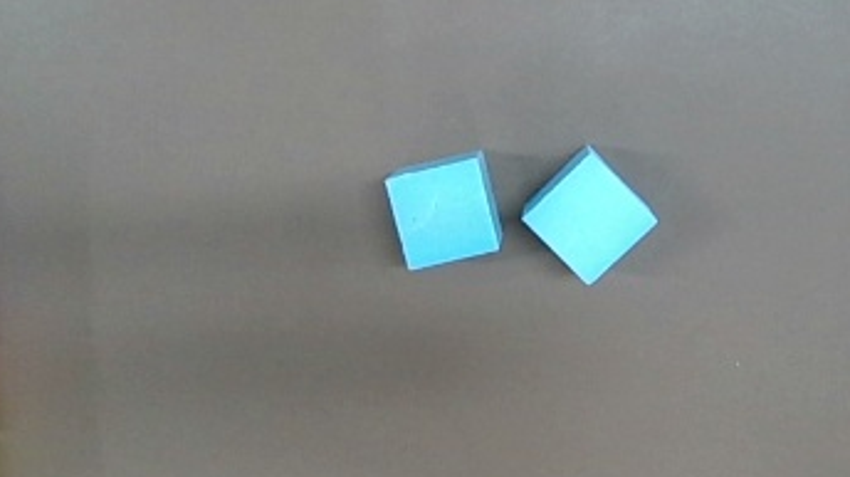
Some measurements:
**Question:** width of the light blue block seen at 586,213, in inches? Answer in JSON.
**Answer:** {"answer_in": 2.6}

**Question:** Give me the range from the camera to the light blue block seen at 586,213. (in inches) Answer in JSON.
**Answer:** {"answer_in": 23.6}

